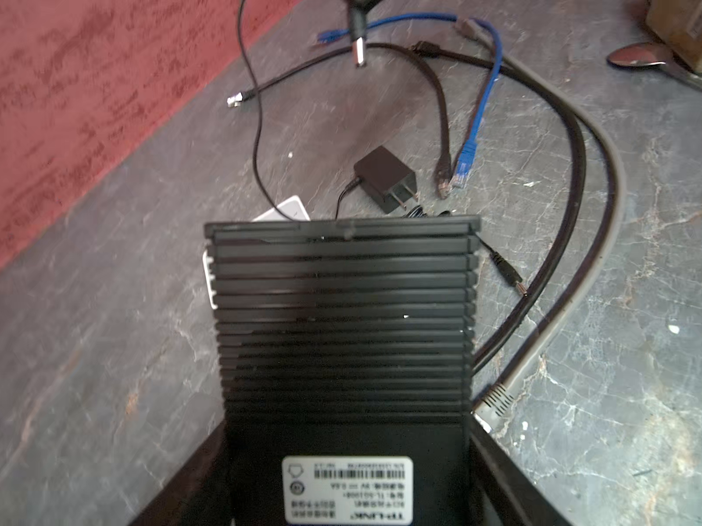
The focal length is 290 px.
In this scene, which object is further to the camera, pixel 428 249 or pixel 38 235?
pixel 38 235

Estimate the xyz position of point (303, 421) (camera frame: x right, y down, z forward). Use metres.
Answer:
(-0.012, 0.036, 0.073)

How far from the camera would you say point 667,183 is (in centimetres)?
21.5

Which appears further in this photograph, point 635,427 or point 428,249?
point 635,427

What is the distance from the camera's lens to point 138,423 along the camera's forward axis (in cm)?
23.6

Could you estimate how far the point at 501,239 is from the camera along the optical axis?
229 mm

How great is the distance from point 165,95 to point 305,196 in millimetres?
372

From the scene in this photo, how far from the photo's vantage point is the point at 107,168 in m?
0.467

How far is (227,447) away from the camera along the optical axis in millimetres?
79

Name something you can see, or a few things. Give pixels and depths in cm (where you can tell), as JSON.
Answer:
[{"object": "ribbed black plastic network switch", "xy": [343, 319], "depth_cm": 7.1}, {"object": "silver-tipped barrel plug", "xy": [357, 47]}]

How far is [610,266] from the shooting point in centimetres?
20.0

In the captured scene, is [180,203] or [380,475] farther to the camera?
[180,203]

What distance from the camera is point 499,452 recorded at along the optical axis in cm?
7.5

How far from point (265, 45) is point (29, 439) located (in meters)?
0.572

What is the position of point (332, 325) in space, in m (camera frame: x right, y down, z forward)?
(-0.004, 0.014, 0.071)

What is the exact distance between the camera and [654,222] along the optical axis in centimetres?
20.5

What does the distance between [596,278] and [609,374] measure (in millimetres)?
58

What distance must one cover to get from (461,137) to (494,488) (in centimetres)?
28.3
